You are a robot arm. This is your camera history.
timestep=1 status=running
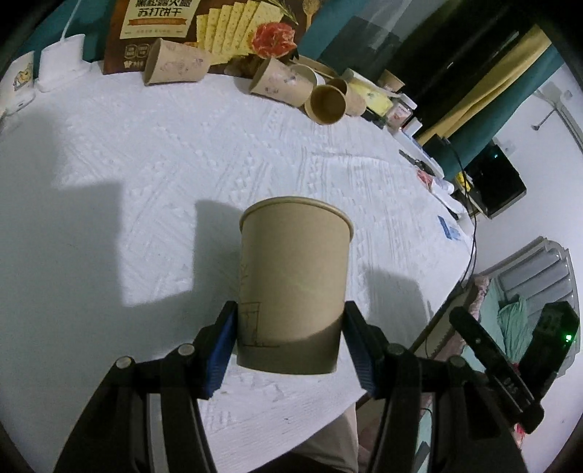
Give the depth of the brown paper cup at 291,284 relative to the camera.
103mm.

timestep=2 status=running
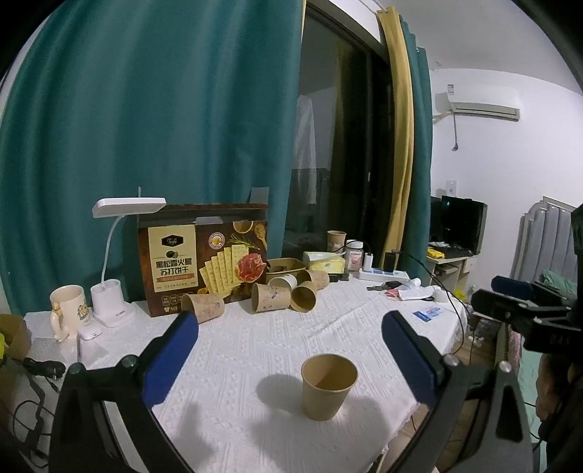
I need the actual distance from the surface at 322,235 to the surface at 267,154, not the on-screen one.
998mm.

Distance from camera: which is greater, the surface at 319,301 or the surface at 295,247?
The surface at 295,247.

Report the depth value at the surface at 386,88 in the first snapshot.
480mm.

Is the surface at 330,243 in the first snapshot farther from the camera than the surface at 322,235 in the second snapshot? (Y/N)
N.

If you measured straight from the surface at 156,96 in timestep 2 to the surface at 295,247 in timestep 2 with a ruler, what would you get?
1162mm.

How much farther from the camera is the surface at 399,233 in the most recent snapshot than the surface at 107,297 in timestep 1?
1088mm.

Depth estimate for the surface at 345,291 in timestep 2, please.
697mm.

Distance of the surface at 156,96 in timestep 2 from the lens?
406mm.

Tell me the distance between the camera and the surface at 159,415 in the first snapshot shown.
87mm.

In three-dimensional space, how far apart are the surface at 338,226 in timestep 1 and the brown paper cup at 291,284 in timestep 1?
41mm.

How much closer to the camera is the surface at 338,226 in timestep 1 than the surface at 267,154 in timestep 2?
517mm.

